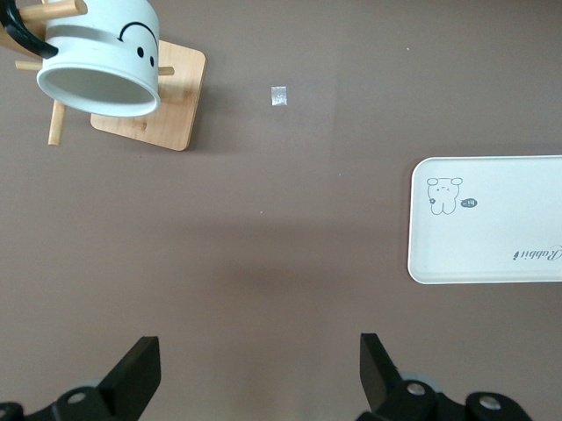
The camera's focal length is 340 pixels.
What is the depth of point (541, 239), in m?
0.581
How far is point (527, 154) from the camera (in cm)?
55.9
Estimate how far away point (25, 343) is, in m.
0.623
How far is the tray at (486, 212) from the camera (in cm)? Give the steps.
Real size ≈ 21.9 cm
Opposite edges: (483, 157), (486, 283)
Apparent size = √((486 - 483)² + (283 - 157)²) = 126 px
Distance = focal length × real size / apparent size = 340 × 21.9 / 126 = 59.1 cm
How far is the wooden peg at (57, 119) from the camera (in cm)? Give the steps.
Real size ≈ 4.1 cm
Opposite edges: (53, 144), (60, 102)
Apparent size = √((60 - 53)² + (144 - 102)²) = 43 px
Distance = focal length × real size / apparent size = 340 × 4.1 / 43 = 32.4 cm
